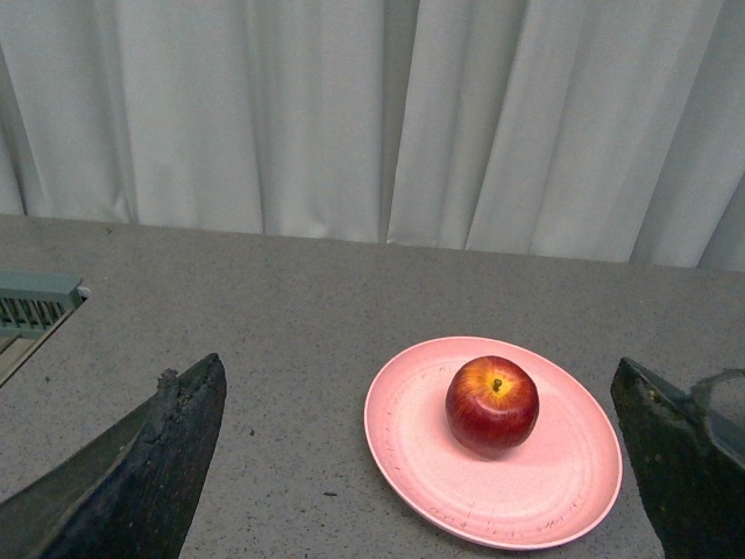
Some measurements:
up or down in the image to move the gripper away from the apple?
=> Up.
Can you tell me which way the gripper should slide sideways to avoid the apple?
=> Left.
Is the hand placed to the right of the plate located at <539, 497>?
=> No.
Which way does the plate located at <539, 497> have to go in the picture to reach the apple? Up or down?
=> Up.
